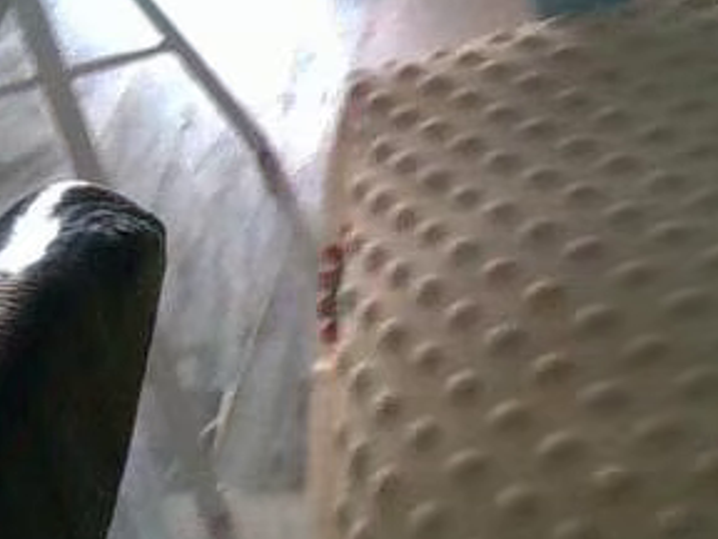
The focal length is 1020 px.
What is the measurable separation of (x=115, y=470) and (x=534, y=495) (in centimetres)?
19.8

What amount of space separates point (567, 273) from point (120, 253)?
0.232 meters

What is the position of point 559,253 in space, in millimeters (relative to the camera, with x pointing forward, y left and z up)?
(314, -63, 5)

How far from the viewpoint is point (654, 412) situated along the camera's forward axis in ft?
0.897

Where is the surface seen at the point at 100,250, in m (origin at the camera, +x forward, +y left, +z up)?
(0.089, 0.022, 0.002)

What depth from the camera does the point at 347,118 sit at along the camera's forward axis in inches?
16.33

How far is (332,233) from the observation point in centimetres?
38.4

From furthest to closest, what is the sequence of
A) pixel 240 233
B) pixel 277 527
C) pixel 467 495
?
pixel 240 233, pixel 277 527, pixel 467 495

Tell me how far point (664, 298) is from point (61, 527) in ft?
0.787

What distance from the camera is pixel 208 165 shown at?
1.059 m

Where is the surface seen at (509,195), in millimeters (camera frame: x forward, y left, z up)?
(339, -51, 25)

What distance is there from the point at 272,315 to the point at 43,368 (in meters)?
0.843

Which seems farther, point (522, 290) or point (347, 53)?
point (347, 53)

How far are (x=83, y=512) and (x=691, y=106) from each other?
29.6cm

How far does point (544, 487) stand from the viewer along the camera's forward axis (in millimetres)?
273

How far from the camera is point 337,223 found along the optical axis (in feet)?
1.252

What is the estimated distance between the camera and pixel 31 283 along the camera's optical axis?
0.263 ft

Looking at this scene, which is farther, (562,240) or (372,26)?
(372,26)

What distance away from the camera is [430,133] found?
1.244 ft

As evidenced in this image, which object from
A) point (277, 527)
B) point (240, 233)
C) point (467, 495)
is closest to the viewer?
point (467, 495)

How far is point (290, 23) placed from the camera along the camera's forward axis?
1175 millimetres

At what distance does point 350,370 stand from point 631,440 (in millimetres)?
97

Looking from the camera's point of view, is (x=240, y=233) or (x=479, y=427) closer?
(x=479, y=427)
